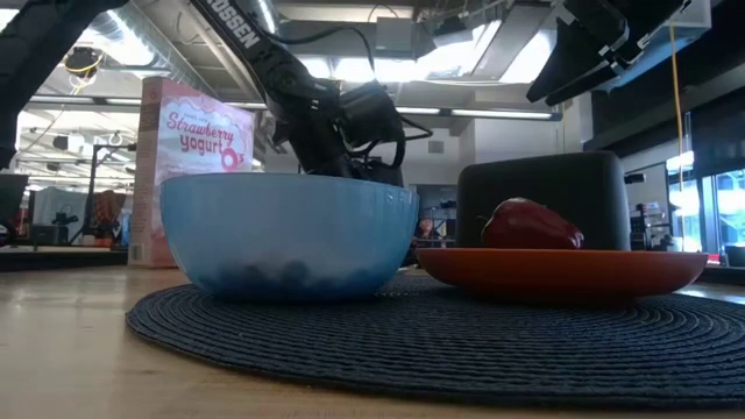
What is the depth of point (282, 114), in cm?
44.9
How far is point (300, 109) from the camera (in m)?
0.438
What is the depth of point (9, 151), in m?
0.410
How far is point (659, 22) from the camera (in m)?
0.346
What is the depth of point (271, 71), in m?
0.428
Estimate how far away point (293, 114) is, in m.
0.447
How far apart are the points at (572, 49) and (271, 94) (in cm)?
30.8
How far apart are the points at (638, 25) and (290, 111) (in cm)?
35.1
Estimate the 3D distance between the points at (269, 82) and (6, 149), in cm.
28.6
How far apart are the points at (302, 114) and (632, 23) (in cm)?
33.1
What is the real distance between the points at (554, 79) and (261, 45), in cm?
32.0
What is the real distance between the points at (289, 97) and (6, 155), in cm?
30.9
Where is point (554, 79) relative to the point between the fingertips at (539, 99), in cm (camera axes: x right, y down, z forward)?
-1.0, -0.3, -5.7
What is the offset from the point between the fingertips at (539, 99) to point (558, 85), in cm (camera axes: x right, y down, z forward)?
-0.7, 0.3, -5.8
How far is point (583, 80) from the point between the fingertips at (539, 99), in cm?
5.9
